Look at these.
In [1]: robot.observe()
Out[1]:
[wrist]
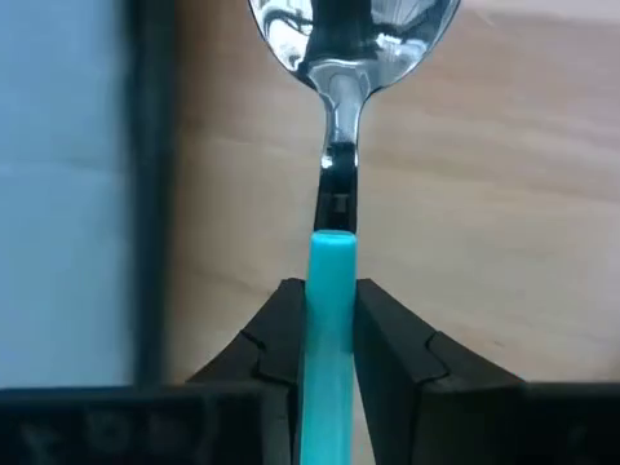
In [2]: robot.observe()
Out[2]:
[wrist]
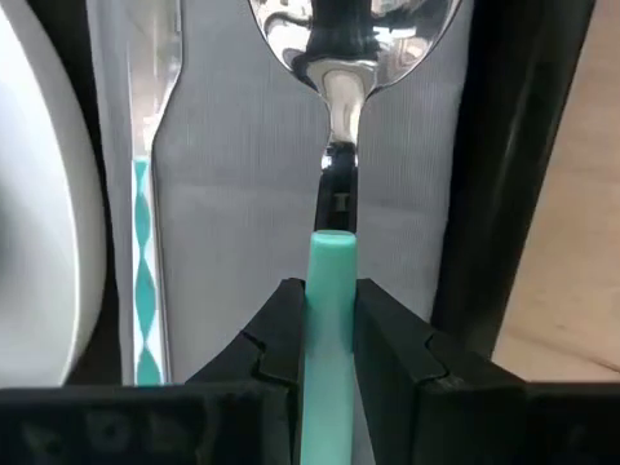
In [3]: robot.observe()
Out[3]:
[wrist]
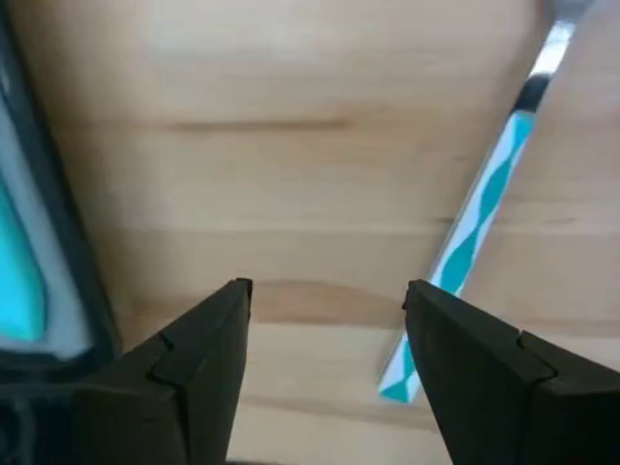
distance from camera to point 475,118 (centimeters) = 13.1
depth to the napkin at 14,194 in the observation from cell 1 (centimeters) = 15.0
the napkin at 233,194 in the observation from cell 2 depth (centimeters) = 14.7
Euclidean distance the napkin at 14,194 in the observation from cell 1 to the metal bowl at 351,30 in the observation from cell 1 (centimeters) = 13.4
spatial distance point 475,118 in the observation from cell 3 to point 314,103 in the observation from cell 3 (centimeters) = 5.0
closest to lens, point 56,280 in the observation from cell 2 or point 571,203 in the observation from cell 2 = point 571,203 in the observation from cell 2
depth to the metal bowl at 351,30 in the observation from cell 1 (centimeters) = 9.5
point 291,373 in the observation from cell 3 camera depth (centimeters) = 19.2
